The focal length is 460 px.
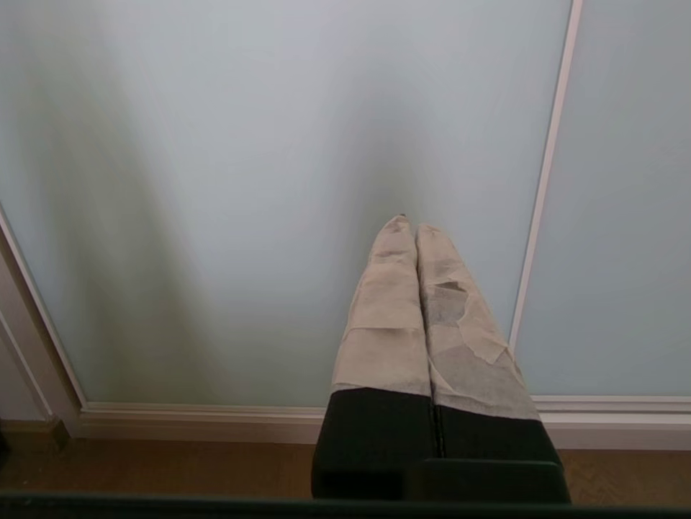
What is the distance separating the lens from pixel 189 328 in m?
0.800

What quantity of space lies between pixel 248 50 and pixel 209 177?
0.179 metres

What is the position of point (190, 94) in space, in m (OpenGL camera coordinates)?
(-0.199, 0.211, -0.601)

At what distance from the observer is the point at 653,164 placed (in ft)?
2.059

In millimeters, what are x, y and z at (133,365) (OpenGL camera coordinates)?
(-388, -195, -862)

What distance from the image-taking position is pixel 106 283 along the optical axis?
0.753 meters

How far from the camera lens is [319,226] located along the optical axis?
0.690 metres

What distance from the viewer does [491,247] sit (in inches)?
27.61

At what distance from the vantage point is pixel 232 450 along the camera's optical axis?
3.040 feet

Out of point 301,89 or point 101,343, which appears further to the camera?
point 101,343

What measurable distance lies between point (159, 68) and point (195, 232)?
0.753ft

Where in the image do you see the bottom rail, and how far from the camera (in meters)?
(193, 419), 0.906 meters

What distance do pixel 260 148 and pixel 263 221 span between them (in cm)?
10.9

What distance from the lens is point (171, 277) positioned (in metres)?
0.745

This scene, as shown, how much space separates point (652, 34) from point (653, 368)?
1.915 feet

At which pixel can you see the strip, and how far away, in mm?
(545,180), 643 mm

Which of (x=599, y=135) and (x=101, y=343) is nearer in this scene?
(x=599, y=135)

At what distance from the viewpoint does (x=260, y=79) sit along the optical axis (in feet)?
1.937
